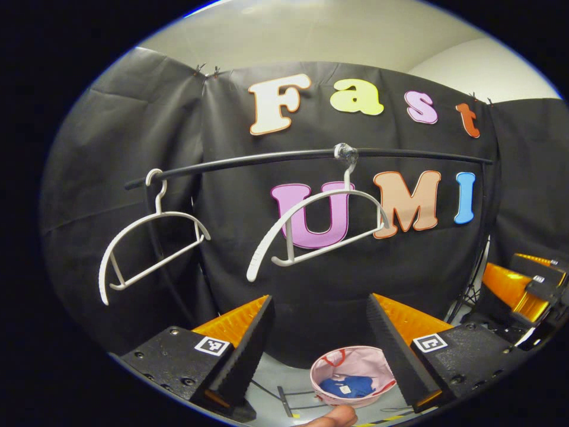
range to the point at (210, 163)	286 mm.
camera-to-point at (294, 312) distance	739 mm.
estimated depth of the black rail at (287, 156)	292 mm.
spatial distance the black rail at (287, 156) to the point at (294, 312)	749 mm.
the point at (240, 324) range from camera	96 mm.
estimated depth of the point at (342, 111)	631 mm.
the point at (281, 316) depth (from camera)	741 mm.
